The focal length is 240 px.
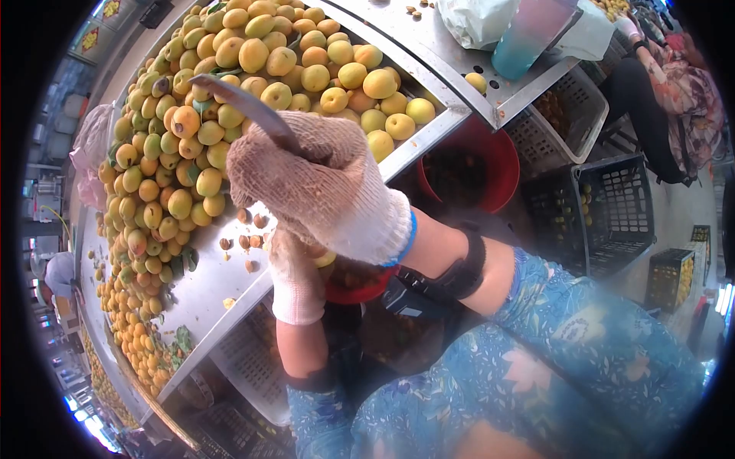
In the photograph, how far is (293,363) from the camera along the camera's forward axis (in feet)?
0.71

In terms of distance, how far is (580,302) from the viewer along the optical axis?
0.501ft

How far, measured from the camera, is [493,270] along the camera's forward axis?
18.7cm

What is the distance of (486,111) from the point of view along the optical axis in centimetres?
28.1

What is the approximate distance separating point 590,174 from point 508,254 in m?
0.88

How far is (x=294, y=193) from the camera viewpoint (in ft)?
0.32

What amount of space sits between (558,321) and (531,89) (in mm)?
337

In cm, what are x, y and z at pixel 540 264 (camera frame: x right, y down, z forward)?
(16.1, 3.9, 20.3)

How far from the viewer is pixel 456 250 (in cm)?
17.8

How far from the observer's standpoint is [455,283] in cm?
18.5

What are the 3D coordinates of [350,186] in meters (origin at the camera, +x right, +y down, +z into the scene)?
(-0.016, -0.019, 0.112)

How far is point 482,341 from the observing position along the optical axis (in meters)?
0.22

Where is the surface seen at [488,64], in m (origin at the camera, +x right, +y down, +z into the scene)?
(0.193, -0.298, 0.331)

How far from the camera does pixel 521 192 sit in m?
0.74
